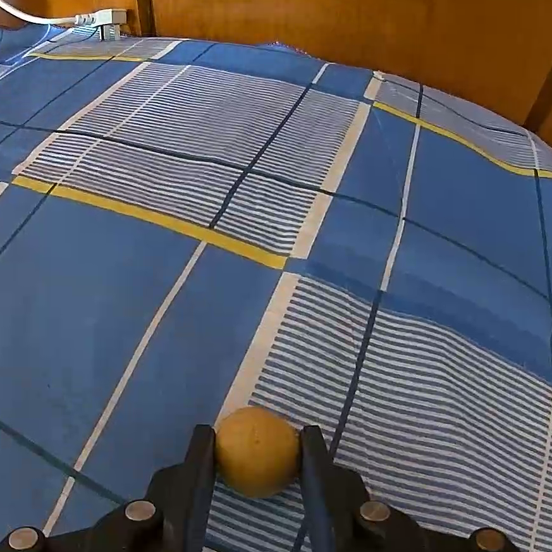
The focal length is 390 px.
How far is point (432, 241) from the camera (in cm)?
16.6
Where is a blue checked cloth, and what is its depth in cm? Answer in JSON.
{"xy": [118, 244], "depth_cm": 15.9}
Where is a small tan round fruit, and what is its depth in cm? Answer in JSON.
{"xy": [255, 444], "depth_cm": 10.5}
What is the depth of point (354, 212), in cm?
17.1
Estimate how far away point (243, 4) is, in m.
0.253
